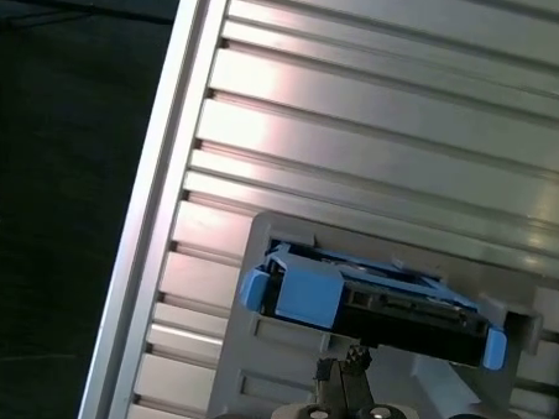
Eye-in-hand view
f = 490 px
The disk at pixel (377,302) lies at roughly 8.5 in from the camera.
The straight-line distance between the holder at pixel (240,375) and the disk at pixel (377,302) is 7.0 in.
A string stretched from the point at (416,187) to the point at (259,352) would measure 6.7 in.
The vector from the point at (532,161) to the point at (351,33) has a length of 6.6 in.
Between the point at (43,393) and the point at (129,232), the distance is 42.3 in.
Seen from the camera, the holder at pixel (240,375) lies at a depth of 14.1 in.
Along the camera's viewing axis, the point at (416,187) is 14.3 in out.
